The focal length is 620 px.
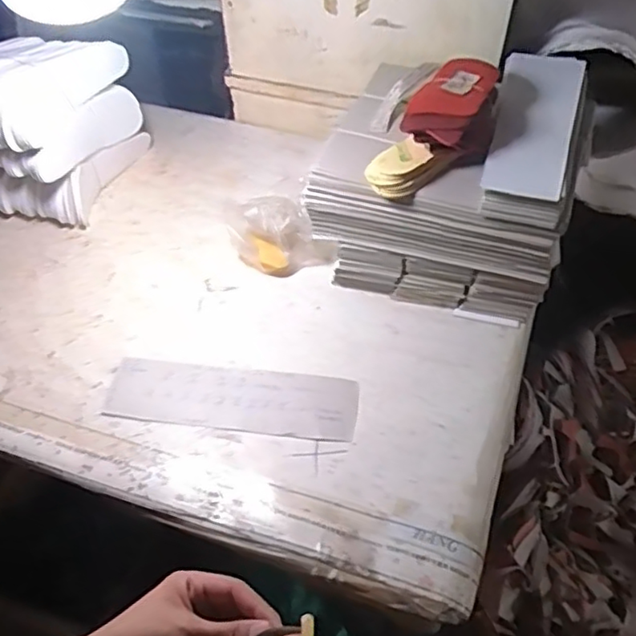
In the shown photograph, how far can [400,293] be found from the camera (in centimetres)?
91.4

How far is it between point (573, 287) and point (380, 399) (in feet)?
1.902

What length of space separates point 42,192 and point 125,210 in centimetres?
13.1

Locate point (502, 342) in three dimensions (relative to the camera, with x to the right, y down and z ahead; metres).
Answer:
(0.251, 0.034, 0.842)

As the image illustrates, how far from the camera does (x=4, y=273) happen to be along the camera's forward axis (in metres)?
1.002

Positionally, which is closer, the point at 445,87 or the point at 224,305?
the point at 445,87

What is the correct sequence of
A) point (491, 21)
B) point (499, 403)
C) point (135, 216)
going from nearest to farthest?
point (499, 403)
point (491, 21)
point (135, 216)

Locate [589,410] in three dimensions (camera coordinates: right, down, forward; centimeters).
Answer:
(53.6, 18.3, 121.5)

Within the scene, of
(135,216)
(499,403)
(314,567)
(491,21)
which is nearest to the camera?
(314,567)

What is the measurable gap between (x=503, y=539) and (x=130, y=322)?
28.96 inches

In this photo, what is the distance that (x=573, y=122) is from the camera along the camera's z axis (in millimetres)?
809

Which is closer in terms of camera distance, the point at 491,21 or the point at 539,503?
the point at 491,21

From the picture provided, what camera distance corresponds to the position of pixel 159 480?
734 mm

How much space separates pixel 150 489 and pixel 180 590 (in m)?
0.292

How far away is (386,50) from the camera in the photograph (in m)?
1.008

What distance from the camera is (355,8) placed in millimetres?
973

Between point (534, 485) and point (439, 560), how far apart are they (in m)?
0.537

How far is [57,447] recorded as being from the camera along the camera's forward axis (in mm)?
775

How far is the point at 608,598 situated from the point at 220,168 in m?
1.021

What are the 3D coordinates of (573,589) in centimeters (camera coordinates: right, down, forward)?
(43.8, 46.6, 104.0)

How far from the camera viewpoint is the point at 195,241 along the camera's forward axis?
100.0cm

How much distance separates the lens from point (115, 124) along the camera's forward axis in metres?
1.088
